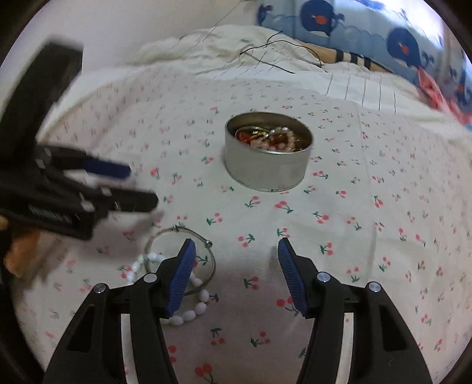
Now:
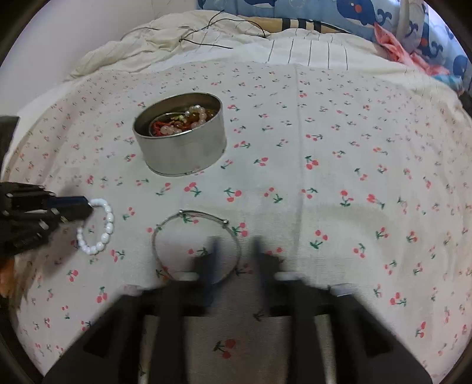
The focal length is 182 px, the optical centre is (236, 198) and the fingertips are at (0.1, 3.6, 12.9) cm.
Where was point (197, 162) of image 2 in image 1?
[283, 182]
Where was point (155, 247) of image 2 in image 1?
[246, 256]
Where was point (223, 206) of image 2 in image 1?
[315, 227]
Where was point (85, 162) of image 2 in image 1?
[147, 152]
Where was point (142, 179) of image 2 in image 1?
[226, 186]
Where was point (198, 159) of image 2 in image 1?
[285, 180]
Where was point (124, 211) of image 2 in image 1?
[207, 216]
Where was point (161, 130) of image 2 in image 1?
[252, 142]
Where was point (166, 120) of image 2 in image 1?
[249, 133]
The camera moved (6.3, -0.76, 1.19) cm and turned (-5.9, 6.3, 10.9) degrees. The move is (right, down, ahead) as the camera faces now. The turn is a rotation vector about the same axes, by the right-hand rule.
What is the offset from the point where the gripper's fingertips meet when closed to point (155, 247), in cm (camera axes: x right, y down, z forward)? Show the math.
Match in image 1: (246, 256)
Lens distortion: too large to triangulate
Depth ≈ 12.7 cm
Right of the camera ≈ -6.3 cm
Down from the camera ≈ 3.8 cm
From the fingertips = (right, down, depth) - fingertips = (-6.3, 3.8, 12.7) - (0.1, 3.6, 12.9) = (-6.4, 0.2, -0.2) cm
Would the fingertips close on that exact spot? no
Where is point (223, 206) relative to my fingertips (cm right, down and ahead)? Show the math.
Match in image 1: (315, 227)
Lens distortion: too large to triangulate
Depth ≈ 14.1 cm
Right of the camera = (x - centre x) × depth / focal length = (223 - 236) × 14.1 / 182 = -1.0 cm
Down from the camera = (y - centre y) × depth / focal length = (206 - 198) × 14.1 / 182 = 0.6 cm
From the fingertips = (right, down, depth) - fingertips = (-1.0, 0.6, 14.1) - (0.1, 3.6, 12.9) = (-1.1, -3.0, 1.2) cm
Would the fingertips close on that exact spot? no
